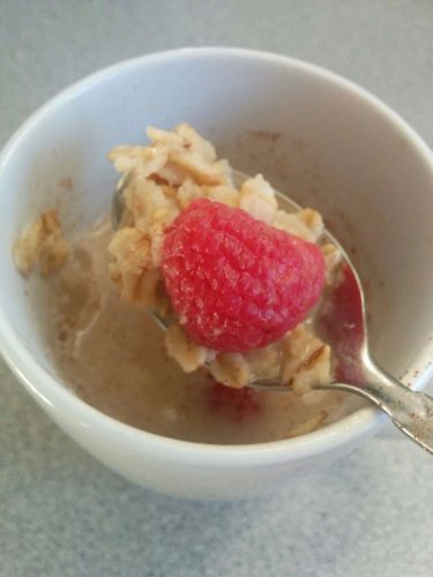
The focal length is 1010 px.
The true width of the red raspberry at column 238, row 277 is 19 millimetres.
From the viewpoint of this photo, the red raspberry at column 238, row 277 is 137 millimetres away.
